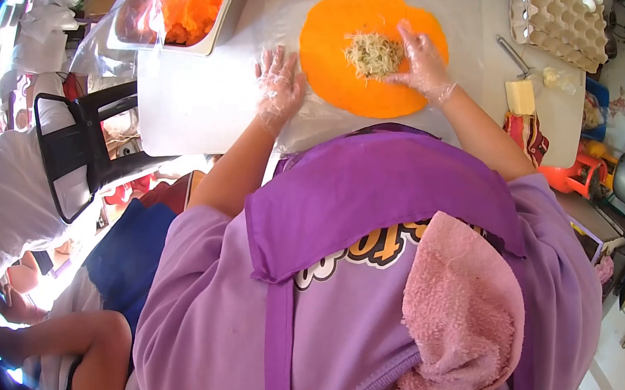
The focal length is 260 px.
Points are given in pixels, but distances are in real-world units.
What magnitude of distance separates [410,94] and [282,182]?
0.36m

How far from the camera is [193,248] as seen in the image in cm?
22.0

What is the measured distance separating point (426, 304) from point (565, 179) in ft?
4.49

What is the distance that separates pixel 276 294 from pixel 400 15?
0.51m

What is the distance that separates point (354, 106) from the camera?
18.31 inches

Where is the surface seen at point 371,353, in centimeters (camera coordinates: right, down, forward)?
(2.5, 7.7, 10.3)

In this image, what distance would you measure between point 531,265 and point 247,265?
21.6cm

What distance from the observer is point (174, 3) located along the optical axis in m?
0.28

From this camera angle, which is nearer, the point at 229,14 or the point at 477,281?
the point at 477,281

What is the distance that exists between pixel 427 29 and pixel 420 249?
477mm

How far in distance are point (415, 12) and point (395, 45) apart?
0.10 meters

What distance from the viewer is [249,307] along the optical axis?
151mm

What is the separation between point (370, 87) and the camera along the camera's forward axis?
1.464 ft

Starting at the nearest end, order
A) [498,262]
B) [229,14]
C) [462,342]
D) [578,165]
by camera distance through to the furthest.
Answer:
[462,342], [498,262], [229,14], [578,165]

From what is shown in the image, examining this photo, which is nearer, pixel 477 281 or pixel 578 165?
pixel 477 281

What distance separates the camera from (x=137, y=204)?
575mm

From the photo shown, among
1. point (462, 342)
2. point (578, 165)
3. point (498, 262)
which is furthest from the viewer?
point (578, 165)

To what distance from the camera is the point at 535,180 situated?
10.11 inches

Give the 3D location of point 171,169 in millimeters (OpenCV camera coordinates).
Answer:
(-824, -134, 1306)

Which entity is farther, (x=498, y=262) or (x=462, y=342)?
(x=498, y=262)

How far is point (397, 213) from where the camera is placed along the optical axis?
5.55 inches

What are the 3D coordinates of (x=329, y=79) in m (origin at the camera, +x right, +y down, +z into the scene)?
(0.028, -0.220, 0.449)

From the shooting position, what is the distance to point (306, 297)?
0.14 m
